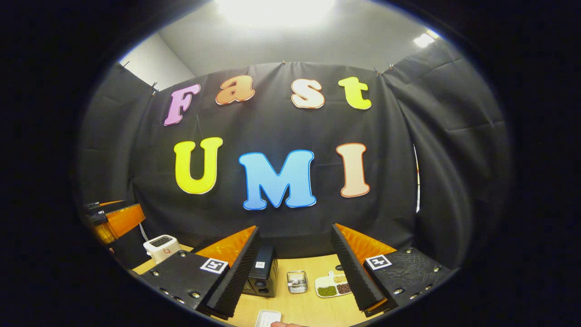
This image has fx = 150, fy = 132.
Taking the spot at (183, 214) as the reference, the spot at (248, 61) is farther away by sixty-seven centimetres.
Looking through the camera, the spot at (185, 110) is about sixty-three centimetres away.
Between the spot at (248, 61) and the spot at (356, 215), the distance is two hundred two centimetres.
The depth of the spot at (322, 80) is seventy-three centimetres.
